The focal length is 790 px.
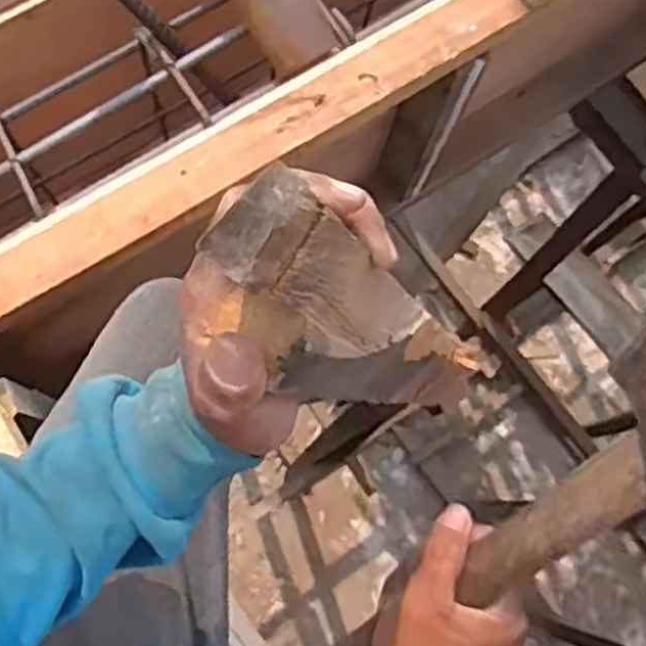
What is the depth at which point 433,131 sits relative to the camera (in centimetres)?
88.6

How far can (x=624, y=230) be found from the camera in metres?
2.36

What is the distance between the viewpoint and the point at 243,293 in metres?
0.27

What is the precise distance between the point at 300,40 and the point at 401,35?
0.10 metres

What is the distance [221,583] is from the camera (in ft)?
1.86

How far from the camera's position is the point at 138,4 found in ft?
2.33

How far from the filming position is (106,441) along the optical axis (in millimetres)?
342

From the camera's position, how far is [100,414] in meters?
0.35

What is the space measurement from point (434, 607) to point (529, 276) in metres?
1.39

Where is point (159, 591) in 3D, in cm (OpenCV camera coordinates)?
(-10.7, 16.8, 52.5)

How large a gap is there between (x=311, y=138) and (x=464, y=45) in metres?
0.17

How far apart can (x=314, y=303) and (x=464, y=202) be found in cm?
257.4

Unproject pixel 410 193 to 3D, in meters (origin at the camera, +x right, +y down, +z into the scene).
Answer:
(0.112, -0.177, 1.060)

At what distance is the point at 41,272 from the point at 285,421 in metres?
0.41

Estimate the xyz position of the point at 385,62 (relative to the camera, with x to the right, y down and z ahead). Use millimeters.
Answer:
(57, -243, 719)

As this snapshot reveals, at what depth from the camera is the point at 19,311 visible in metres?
0.64

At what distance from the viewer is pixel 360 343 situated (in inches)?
13.41
